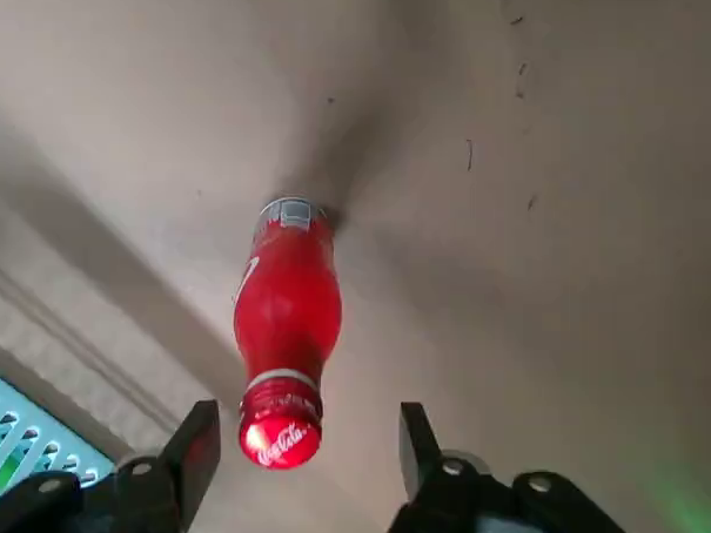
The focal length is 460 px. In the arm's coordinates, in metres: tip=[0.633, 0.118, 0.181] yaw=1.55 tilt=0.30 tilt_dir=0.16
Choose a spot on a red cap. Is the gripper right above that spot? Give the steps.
Red cap: pixel (280, 439)
Spot straight below the gripper: (311, 417)
Gap right in the image ≈ -0.010 m
Gap up in the image ≈ -0.001 m
Image right, in the arm's axes = (cos(yaw), sin(yaw)) = (cos(1.55), sin(1.55)) = (0.021, 1.000)
Image up, in the arm's axes = (-sin(yaw), cos(yaw)) = (-1.000, 0.021)
Move = gap right * image right + gap up * image up = -0.010 * (0.021, 1.000) + (-0.001) * (-1.000, 0.021) = (0.001, -0.010) m
New position = tip + move = (0.633, 0.118) + (0.001, -0.010) = (0.634, 0.108) m
Distance to move = sqrt(0.001^2 + (-0.010)^2) = 0.010 m
Lined up (within 0.02 m)? 0.010 < 0.02, so yes
